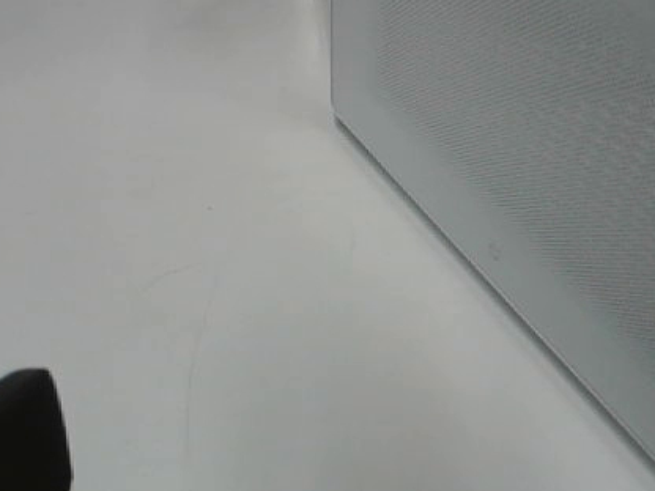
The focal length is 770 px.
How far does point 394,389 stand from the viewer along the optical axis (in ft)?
1.368

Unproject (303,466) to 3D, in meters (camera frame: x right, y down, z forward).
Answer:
(-0.012, 0.110, 0.390)

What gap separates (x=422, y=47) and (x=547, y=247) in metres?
0.127

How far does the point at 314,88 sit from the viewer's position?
0.589 metres

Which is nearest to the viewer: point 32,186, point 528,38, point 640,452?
point 528,38

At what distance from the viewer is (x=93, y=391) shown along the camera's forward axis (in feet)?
1.380

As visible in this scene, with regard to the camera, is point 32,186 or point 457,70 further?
point 32,186

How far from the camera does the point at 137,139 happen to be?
21.73 inches

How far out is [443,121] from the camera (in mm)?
429

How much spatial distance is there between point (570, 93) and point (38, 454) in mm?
276

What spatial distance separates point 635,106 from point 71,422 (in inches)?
12.21

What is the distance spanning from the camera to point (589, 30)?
30.6 cm

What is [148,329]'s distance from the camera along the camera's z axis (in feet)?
1.463

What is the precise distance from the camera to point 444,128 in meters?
0.429

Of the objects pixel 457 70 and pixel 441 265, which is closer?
pixel 457 70

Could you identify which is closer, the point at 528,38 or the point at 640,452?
the point at 528,38

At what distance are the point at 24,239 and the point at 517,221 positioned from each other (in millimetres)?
298

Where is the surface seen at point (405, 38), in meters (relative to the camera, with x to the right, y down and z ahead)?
(0.043, -0.115, 0.430)

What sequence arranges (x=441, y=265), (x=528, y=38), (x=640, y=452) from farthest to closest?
(x=441, y=265) → (x=640, y=452) → (x=528, y=38)

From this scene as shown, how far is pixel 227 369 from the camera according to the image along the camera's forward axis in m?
0.428

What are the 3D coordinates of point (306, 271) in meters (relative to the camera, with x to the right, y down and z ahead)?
(-0.013, 0.016, 0.472)

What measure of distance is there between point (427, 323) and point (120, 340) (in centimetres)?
17.2

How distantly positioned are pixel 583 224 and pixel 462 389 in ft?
0.381
